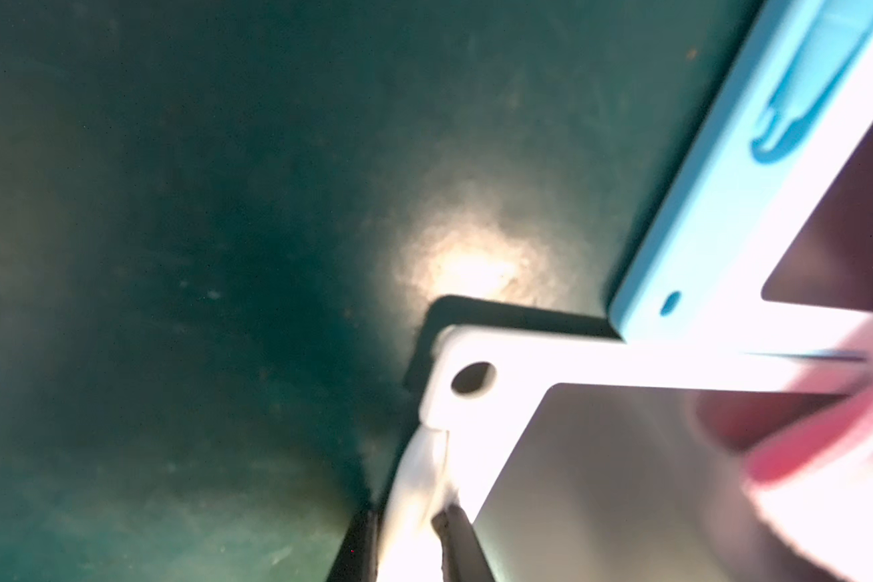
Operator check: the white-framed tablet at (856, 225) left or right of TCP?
Right, that's it.
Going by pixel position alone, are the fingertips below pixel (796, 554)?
No.
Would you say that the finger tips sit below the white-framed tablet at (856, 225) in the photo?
Yes.
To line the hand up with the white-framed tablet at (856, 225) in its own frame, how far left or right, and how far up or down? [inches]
Shift 3.2in to the right and 2.0in up.
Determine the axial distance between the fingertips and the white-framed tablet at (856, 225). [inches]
Estimated 0.5in.
